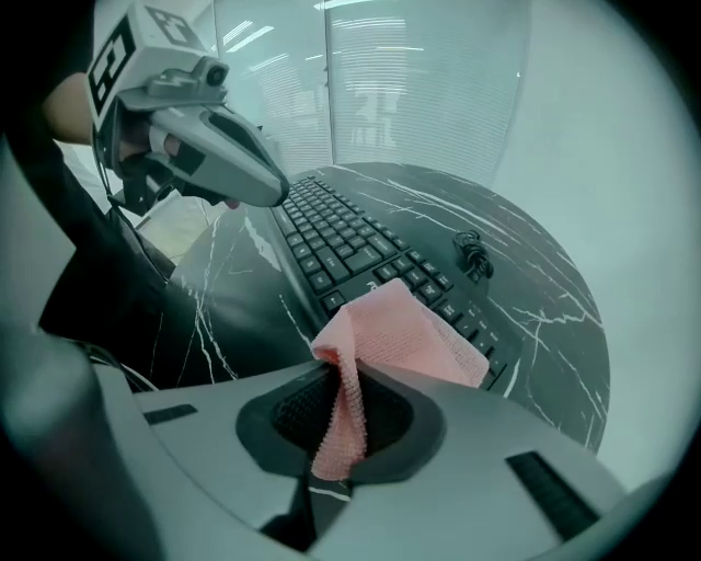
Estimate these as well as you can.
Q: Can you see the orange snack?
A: no
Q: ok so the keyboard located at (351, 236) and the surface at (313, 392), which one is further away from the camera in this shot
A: Looks like the keyboard located at (351, 236).
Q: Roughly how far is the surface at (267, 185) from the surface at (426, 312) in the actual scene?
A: I'd say 6.0 in.
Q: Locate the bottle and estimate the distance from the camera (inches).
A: This photo doesn't show any bottle.
